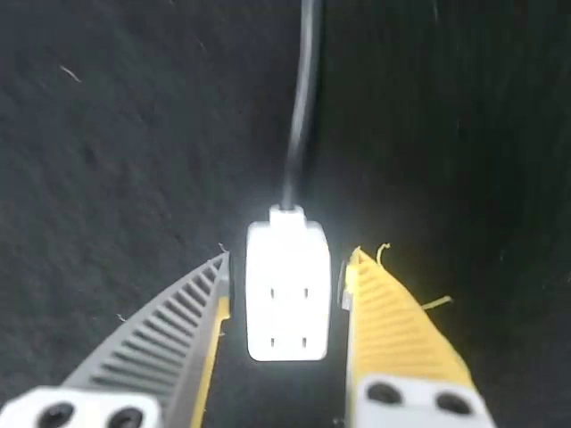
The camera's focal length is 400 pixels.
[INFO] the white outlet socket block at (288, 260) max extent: 0.05 m.
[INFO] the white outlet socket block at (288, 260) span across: 0.03 m.
